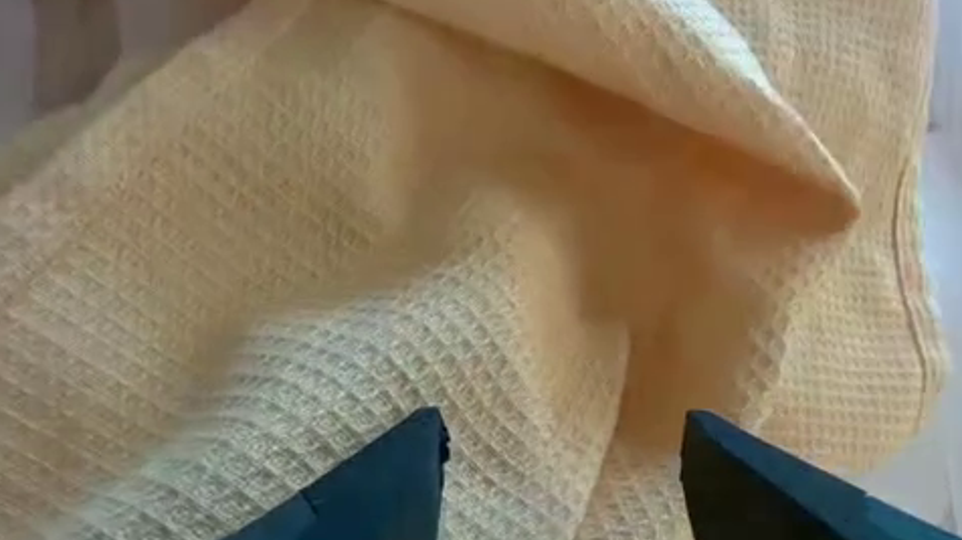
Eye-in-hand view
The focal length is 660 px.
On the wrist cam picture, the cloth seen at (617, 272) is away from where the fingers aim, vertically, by 15 millimetres up.
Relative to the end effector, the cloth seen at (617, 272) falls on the right.
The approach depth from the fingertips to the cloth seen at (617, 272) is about 57 millimetres.
